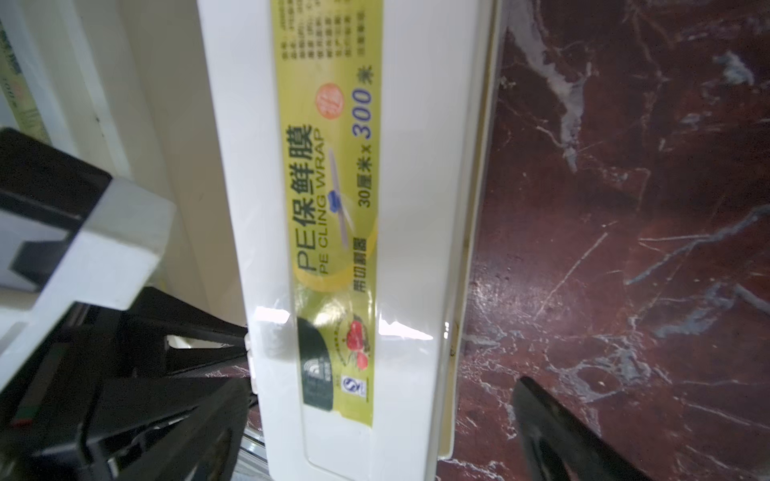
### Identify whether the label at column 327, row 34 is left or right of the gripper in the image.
I'm going with left.

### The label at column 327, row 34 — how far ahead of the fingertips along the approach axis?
1.9 cm along the approach axis.

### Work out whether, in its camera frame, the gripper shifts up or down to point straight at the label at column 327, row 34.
Up, in the camera frame.

